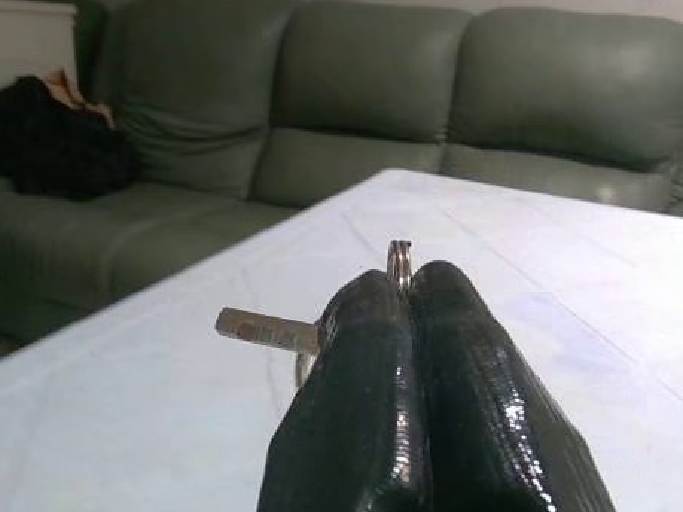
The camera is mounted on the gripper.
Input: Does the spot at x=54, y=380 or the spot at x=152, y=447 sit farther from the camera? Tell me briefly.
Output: the spot at x=54, y=380
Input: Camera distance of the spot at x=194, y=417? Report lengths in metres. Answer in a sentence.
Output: I'd say 0.276 meters.
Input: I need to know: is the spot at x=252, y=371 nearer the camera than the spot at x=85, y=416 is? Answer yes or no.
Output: no
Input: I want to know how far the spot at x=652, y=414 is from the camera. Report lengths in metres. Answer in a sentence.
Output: I'd say 0.304 meters.
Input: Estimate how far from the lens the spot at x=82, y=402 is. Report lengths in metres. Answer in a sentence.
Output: The camera is 0.281 meters from the spot at x=82, y=402.
